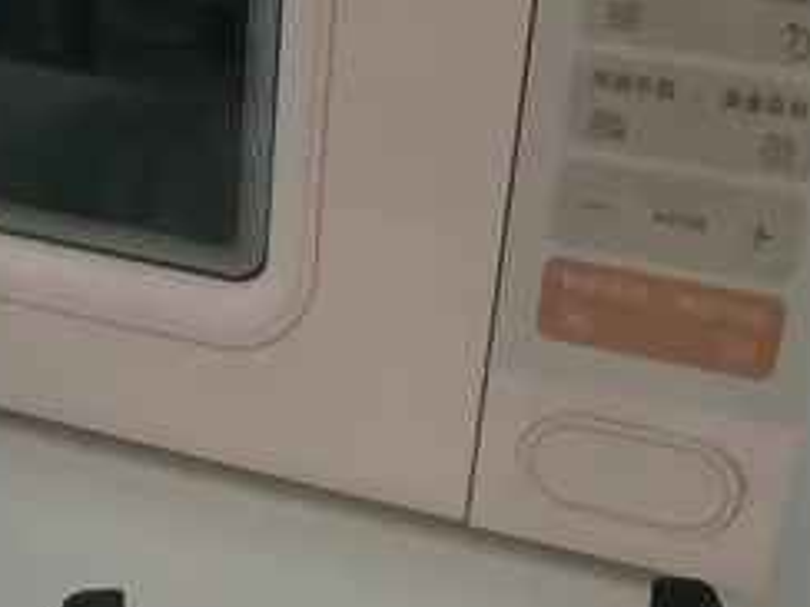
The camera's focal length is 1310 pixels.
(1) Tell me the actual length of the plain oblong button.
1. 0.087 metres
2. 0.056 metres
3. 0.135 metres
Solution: 2. 0.056 metres
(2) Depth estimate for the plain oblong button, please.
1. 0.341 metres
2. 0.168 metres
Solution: 1. 0.341 metres
